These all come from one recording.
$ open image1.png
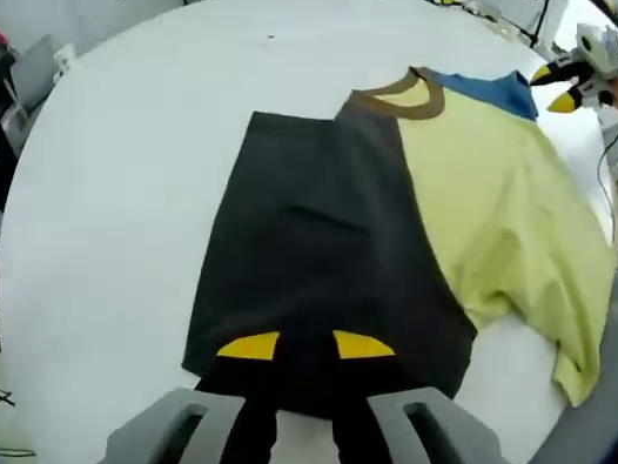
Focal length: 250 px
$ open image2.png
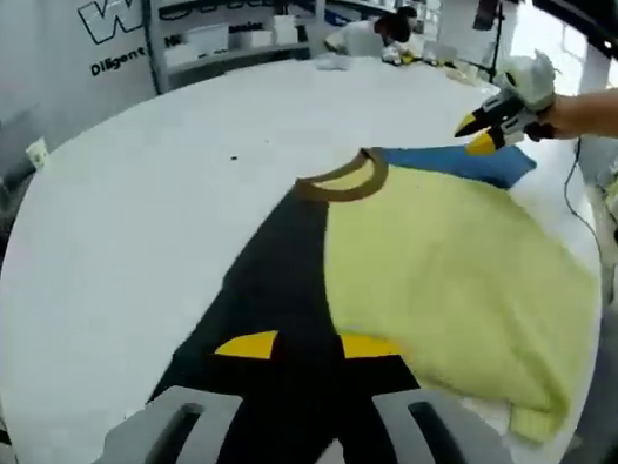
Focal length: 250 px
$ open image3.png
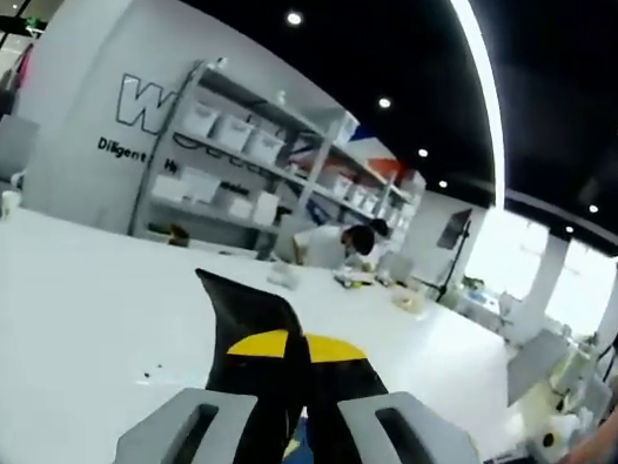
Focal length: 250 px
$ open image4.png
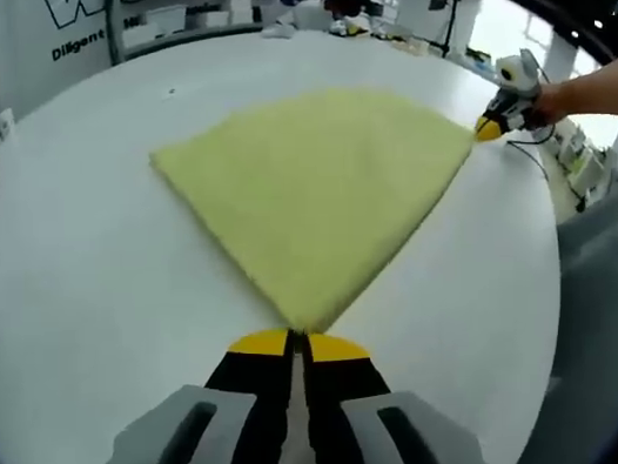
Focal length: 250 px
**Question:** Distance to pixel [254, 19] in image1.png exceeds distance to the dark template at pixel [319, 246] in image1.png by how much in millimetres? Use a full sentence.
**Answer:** From the viewpoint, pixel [254, 19] in image1.png is farther than the dark template at pixel [319, 246] in image1.png by approximately 190 millimeters.

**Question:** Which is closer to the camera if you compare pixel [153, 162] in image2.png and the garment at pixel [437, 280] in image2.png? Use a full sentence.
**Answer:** Of pixel [153, 162] in image2.png and the garment at pixel [437, 280] in image2.png, the camera is closer to the garment at pixel [437, 280] in image2.png.

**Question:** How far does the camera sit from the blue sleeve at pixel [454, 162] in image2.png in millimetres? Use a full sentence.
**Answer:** The camera's distance to the blue sleeve at pixel [454, 162] in image2.png comes out to 348 millimeters.

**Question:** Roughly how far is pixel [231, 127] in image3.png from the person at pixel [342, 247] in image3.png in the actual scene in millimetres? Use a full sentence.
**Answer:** The direct distance between pixel [231, 127] in image3.png and the person at pixel [342, 247] in image3.png works out to 1323 millimeters.

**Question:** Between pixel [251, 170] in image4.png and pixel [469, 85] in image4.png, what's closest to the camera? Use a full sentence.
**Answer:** Comparing pixel [251, 170] in image4.png and pixel [469, 85] in image4.png, the smaller distance from the camera belongs to pixel [251, 170] in image4.png.

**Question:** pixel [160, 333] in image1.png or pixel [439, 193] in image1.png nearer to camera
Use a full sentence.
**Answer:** Of pixel [160, 333] in image1.png and pixel [439, 193] in image1.png, the one in front from the camera's view is pixel [160, 333] in image1.png.

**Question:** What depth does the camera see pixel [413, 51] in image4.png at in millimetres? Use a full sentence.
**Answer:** The range from the camera to pixel [413, 51] in image4.png is 988 millimeters.

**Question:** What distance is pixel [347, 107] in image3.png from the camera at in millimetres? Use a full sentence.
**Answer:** Along the camera's viewing axis, pixel [347, 107] in image3.png is 3506 millimeters out.

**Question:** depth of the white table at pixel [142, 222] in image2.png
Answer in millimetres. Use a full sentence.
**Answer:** The depth of the white table at pixel [142, 222] in image2.png is 247 millimeters.

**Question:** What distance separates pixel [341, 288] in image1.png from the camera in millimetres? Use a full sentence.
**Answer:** From the lens, pixel [341, 288] in image1.png is about 138 millimeters away.

